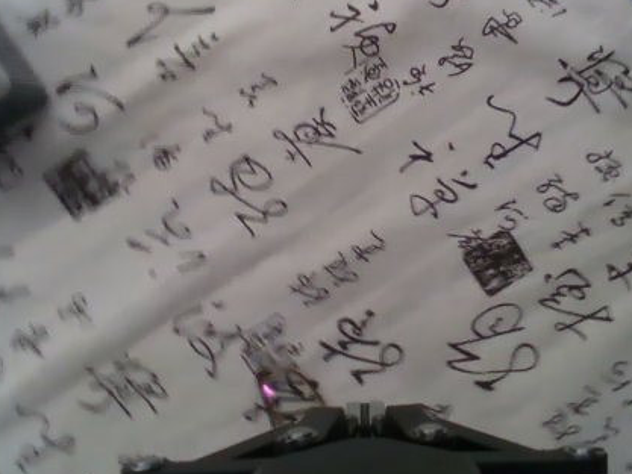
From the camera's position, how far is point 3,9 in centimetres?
37.9

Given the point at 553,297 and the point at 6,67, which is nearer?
the point at 6,67

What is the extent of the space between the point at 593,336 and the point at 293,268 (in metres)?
0.171

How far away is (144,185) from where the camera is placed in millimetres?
381

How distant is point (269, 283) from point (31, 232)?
130mm

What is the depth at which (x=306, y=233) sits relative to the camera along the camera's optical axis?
377 millimetres

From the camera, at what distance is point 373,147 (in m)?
0.372

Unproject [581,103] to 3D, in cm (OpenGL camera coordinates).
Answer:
(14.5, 7.3, -36.4)

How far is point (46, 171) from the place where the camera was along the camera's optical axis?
0.383 metres

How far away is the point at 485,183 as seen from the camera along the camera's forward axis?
37.0 centimetres

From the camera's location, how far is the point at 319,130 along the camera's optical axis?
37.3cm

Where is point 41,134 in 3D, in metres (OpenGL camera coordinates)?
(-0.145, 0.055, -0.381)

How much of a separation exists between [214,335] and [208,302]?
0.019 m

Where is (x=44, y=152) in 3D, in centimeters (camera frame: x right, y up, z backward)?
(-14.4, 4.5, -38.2)

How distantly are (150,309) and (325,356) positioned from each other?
0.323ft

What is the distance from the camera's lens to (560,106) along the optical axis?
365 mm

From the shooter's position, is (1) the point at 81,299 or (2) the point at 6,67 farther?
(1) the point at 81,299

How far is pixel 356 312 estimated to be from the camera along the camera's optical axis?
1.242 feet

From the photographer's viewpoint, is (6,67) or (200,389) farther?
(200,389)

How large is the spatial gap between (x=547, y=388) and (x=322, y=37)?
23.0 cm

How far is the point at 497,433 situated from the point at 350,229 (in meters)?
0.141
